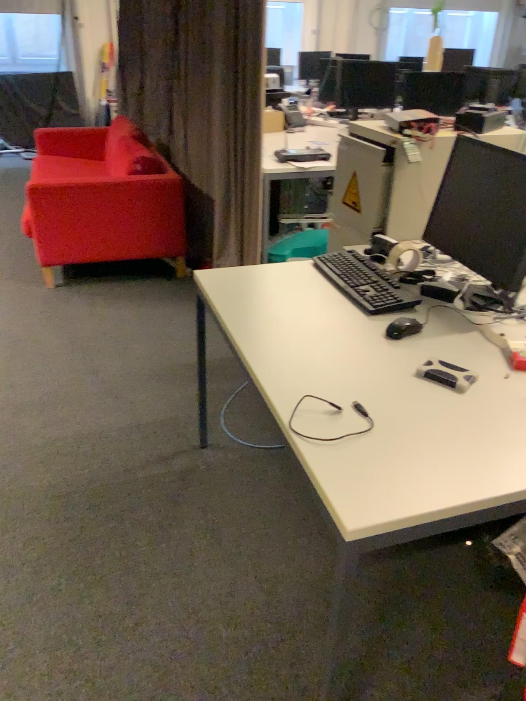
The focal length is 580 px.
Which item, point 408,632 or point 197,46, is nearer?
point 408,632

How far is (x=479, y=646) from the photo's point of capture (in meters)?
1.56

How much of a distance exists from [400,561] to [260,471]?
23.9 inches

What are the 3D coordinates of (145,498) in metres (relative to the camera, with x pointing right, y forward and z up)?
(-0.40, 2.01, -0.54)

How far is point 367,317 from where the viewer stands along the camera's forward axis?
165 centimetres

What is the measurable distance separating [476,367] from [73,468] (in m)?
1.47

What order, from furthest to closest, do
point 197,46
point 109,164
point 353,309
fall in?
1. point 109,164
2. point 197,46
3. point 353,309

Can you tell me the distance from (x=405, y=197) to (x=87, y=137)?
258cm

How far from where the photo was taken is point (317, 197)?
4141 mm

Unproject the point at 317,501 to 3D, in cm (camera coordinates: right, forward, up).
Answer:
(18, 185, -50)

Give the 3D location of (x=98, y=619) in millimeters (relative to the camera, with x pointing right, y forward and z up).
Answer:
(-449, 1593, -759)

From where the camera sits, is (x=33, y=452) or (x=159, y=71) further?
(x=159, y=71)

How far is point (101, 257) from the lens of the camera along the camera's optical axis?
3580 mm

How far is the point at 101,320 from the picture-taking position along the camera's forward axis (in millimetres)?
3217

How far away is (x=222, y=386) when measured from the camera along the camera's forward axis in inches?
104

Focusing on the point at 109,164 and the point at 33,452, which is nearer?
the point at 33,452

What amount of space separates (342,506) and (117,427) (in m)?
1.55

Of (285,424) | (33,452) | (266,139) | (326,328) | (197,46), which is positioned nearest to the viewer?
(285,424)

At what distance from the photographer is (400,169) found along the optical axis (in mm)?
2209

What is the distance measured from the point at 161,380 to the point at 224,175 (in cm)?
131

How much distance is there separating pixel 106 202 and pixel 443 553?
2.69 metres

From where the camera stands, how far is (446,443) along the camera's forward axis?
1146mm

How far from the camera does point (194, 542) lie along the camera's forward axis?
1843mm
